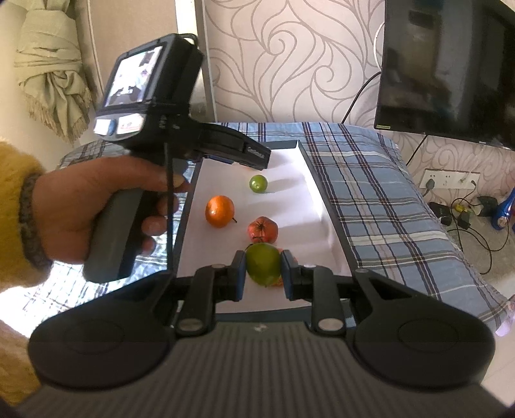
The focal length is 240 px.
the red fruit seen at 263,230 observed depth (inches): 10.1
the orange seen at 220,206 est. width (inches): 1.4
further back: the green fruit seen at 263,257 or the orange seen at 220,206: orange
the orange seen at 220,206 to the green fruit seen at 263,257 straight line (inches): 6.6
